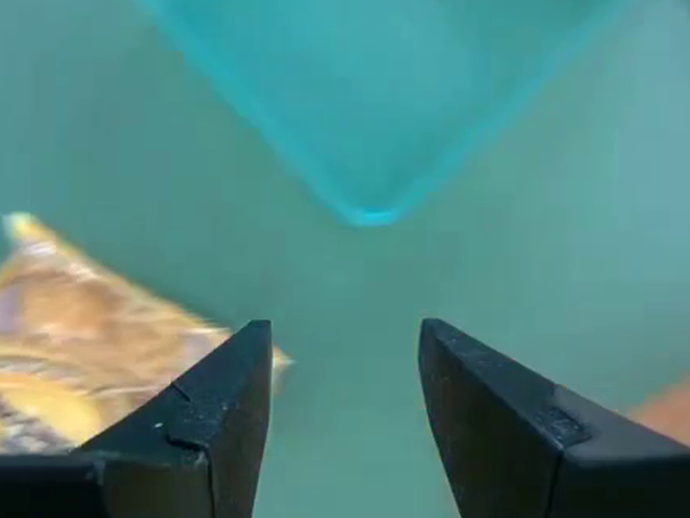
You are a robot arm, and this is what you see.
distance from point 379,261 to point 626,13 (centimetres)	18.5
point 123,231 depth (centimetres)	26.1
sensor-to-point 633,167 distance (centimetres)	27.3
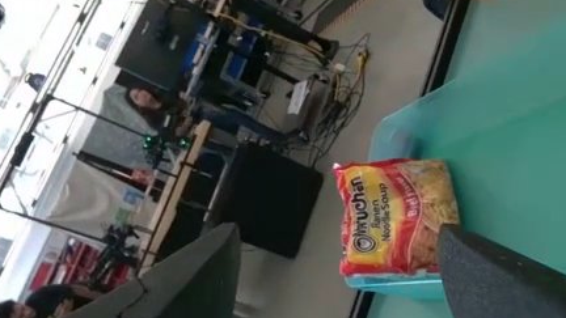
distance from point 389,21 to point 347,186 (centimetres)	289.9
point 60,83 depth (centimetres)	353.5
sensor-to-point 564,85 distance (centimetres)	33.0
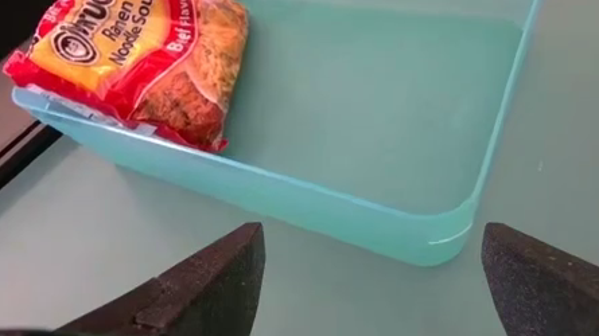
distance from point 162,186 to point 552,133 (centimetres)	21.9
point 516,88 depth (centimetres)	23.1
sensor-to-point 552,133 distance (centimetres)	21.1
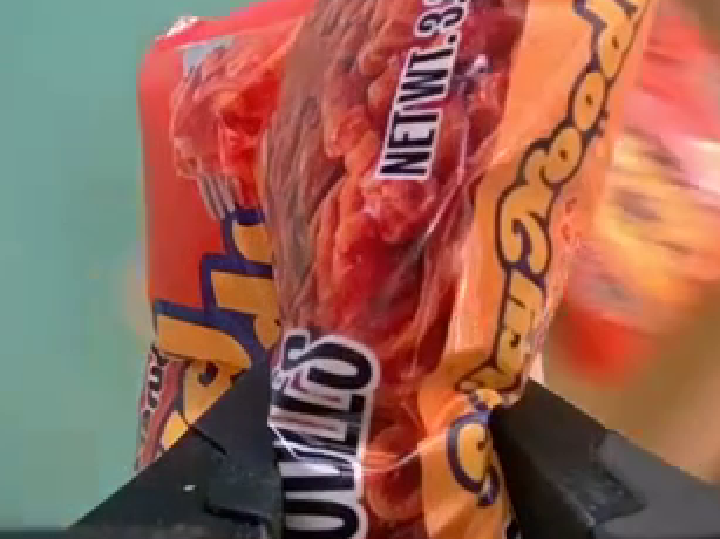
distance from point 97,366 to point 371,350 (centimetres)	22.5
point 392,493 depth (centimetres)	6.7
sensor-to-point 674,247 distance (centimetres)	30.1
